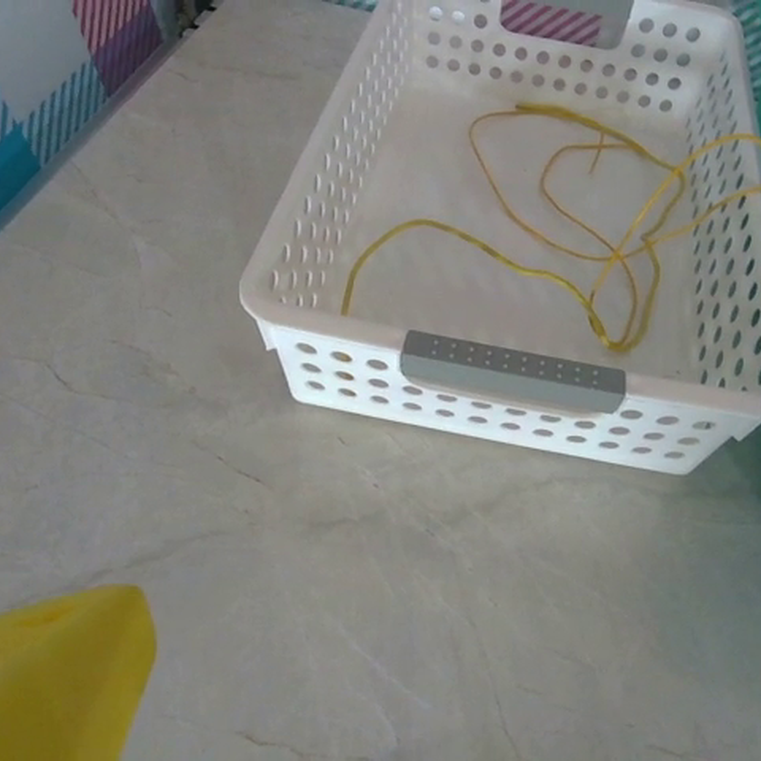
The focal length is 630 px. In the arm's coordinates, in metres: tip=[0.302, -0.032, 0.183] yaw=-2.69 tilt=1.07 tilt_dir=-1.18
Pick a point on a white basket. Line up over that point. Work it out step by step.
White basket: pixel (389, 159)
Going straight down, the gripper lands at: (408, 735)
Error right in the picture ≈ -0.027 m
Error up in the picture ≈ 0.315 m
Picture right, in the arm's axes = (cos(yaw), sin(yaw)) = (cos(-2.69), sin(-2.69)) = (-0.900, -0.436)
Picture up, in the arm's axes = (-sin(yaw), cos(yaw)) = (0.436, -0.900)
Move = error right × picture right + error up × picture up = -0.027 × (-0.900, -0.436) + 0.315 × (0.436, -0.900) = (0.162, -0.272) m
Goal = tip + move = (0.302, -0.032) + (0.162, -0.272) = (0.464, -0.304) m
Length of the move = √(0.162² + (-0.272)²) = 0.317 m
Lined up to begin with (within 0.02 m)? 0.317 ≥ 0.02, so no
